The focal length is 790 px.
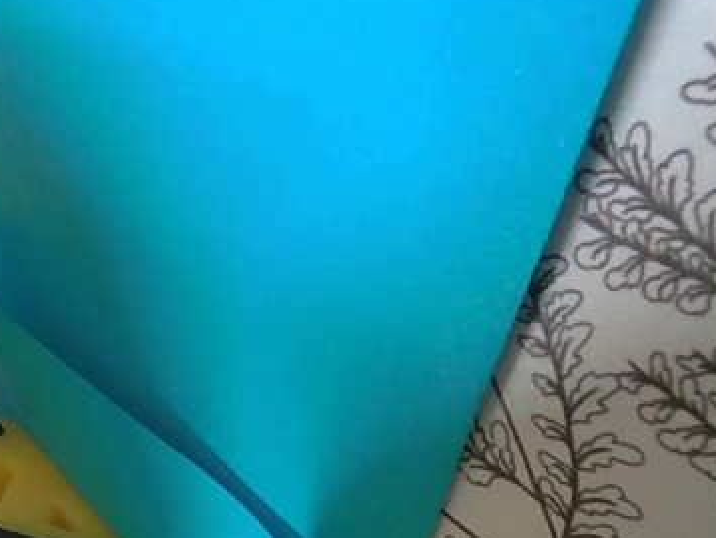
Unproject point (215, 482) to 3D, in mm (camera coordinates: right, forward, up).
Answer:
(-18, 98, -27)

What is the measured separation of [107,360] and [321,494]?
42 millimetres

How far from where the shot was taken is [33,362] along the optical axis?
0.405 feet

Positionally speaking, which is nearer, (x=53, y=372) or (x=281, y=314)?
(x=281, y=314)

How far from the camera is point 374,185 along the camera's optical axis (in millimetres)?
74

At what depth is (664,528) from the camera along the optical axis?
0.207 feet

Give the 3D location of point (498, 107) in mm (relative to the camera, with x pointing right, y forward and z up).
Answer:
(11, 65, 13)

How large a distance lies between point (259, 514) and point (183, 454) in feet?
0.049

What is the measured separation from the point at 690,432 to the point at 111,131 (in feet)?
0.247

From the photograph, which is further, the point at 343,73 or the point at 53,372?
the point at 53,372

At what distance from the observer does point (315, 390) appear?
84 millimetres

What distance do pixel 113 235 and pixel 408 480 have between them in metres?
0.053

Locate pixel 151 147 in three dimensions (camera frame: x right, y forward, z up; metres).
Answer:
(-0.025, 0.095, 0.015)

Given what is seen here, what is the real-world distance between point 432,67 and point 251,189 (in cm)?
2.6

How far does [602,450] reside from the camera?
0.065 m

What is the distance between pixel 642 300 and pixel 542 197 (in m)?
0.011

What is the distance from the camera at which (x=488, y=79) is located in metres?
0.065

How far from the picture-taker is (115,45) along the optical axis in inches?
3.77

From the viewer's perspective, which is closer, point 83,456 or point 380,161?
point 380,161

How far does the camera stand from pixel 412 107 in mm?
70

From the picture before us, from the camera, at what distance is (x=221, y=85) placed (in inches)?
3.35
